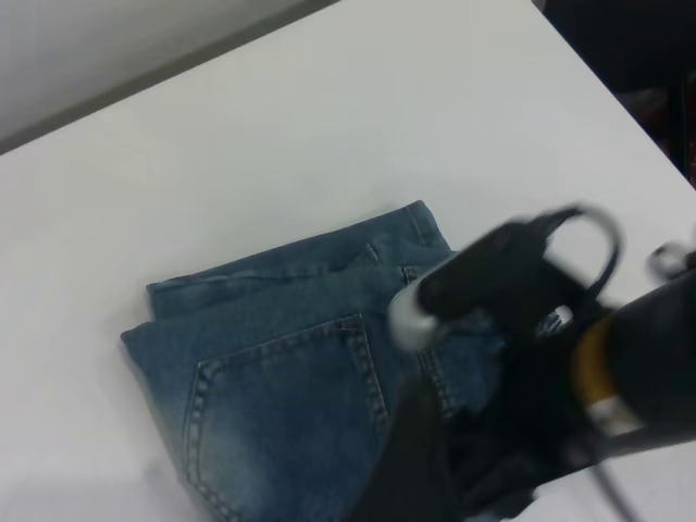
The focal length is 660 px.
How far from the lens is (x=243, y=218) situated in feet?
1.466

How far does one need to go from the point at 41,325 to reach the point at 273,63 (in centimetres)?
25.9

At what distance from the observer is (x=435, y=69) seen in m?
0.565

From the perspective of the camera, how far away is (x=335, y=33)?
54.8 cm

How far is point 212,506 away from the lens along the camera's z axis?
0.363m

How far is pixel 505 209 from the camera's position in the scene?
52.2 centimetres

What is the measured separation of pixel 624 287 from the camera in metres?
0.527

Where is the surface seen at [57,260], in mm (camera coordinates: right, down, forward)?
(-176, -5, 397)

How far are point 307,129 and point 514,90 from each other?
0.665 feet

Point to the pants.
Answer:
[273,381]

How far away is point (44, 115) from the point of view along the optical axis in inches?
19.66

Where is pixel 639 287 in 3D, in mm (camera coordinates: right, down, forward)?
(225, 15, 530)

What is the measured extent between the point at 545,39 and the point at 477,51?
8.2 centimetres

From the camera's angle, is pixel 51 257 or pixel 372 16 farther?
pixel 372 16

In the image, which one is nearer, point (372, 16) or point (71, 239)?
point (71, 239)

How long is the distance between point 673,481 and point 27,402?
1.380 ft

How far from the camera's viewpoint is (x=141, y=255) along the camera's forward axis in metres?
0.414
